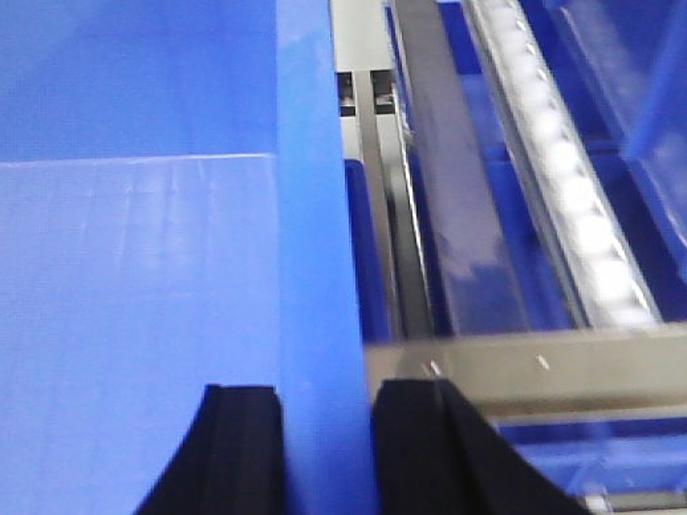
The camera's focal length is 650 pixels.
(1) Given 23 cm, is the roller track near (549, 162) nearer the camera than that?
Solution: nope
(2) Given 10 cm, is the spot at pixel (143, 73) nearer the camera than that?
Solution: nope
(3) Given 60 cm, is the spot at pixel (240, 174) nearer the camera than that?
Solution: yep
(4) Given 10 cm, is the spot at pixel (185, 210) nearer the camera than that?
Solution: nope
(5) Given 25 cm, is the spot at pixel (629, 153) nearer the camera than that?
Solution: nope
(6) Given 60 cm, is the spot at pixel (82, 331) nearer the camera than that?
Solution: yep
